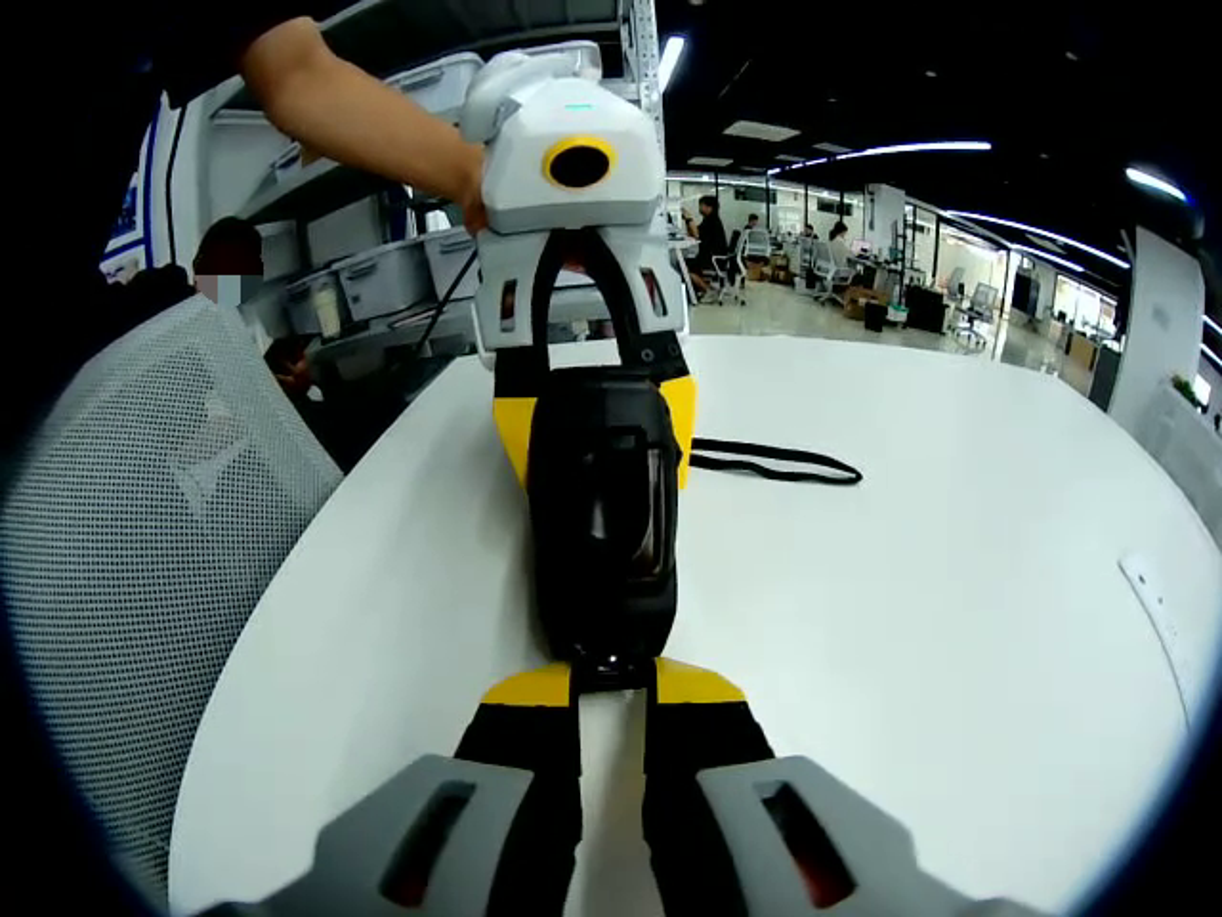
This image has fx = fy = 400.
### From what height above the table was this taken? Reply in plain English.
It's 135 mm up.

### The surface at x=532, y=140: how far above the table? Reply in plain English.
It's 175 mm up.

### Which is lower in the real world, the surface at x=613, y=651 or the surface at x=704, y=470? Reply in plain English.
The surface at x=704, y=470 is lower.

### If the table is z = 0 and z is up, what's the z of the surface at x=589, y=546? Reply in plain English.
Its height is 57 mm.

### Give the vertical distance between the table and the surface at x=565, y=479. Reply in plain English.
It's 67 mm up.

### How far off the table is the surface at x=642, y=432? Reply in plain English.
Its height is 77 mm.

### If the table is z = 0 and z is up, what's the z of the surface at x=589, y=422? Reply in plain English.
Its height is 80 mm.

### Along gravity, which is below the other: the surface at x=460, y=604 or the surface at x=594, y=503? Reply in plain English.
It's the surface at x=460, y=604.

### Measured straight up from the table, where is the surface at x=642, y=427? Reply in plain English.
It's 78 mm up.

